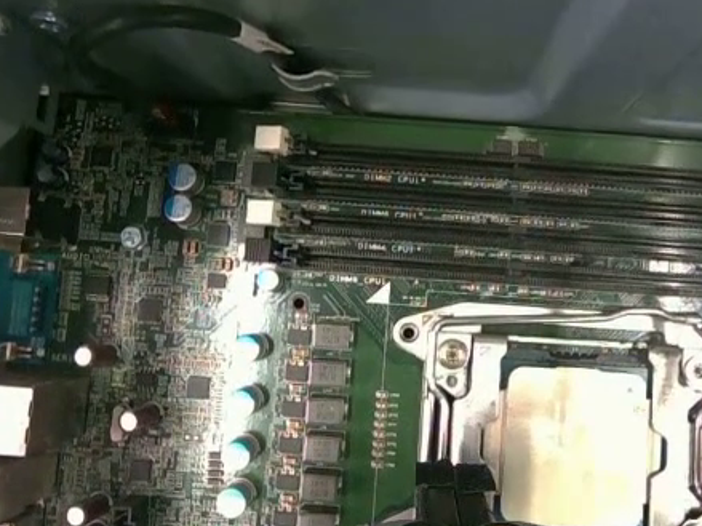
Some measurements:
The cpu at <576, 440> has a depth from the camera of 17.0 cm.
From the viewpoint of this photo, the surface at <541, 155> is 18.4 cm away.
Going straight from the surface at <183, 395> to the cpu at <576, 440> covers 11.3 cm.
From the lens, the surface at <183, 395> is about 19.0 cm away.
